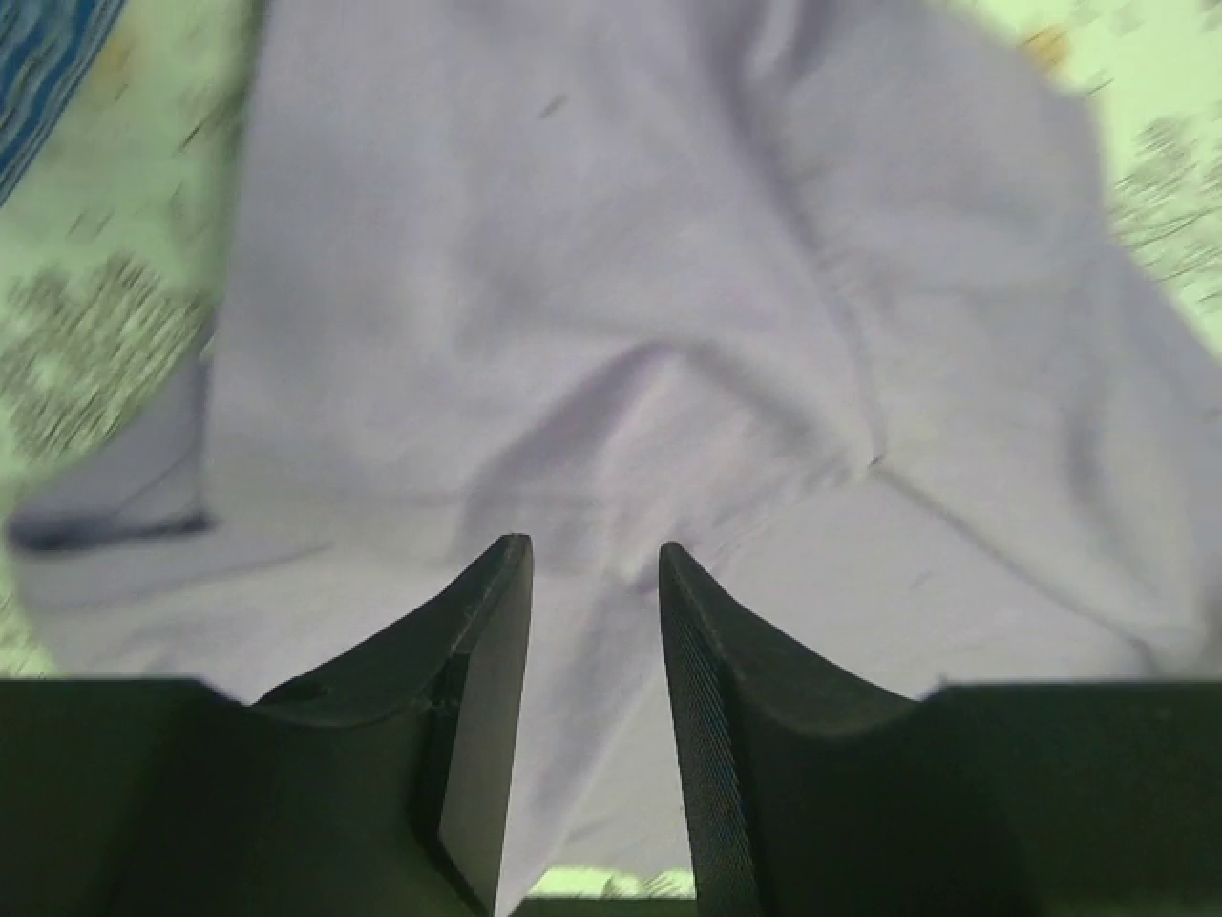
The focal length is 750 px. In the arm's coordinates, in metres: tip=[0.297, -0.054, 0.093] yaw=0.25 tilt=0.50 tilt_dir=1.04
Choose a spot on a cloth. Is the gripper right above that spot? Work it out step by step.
Cloth: at (608, 281)
Spot straight below the gripper: (495, 398)
Offset right in the picture ≈ 0.030 m
Offset up in the picture ≈ 0.034 m
Picture right, in the arm's axes = (cos(yaw), sin(yaw)) = (cos(0.25), sin(0.25)) = (0.969, 0.247)
Picture up, in the arm's axes = (-sin(yaw), cos(yaw)) = (-0.247, 0.969)
Move = offset right × picture right + offset up × picture up = 0.030 × (0.969, 0.247) + 0.034 × (-0.247, 0.969) = (0.021, 0.040) m
Goal = tip + move = (0.297, -0.054) + (0.021, 0.040) = (0.318, -0.014) m
Distance to move = √(0.021² + 0.040²) = 0.045 m
Lined up (within 0.02 m)? 0.045 ≥ 0.02, so no
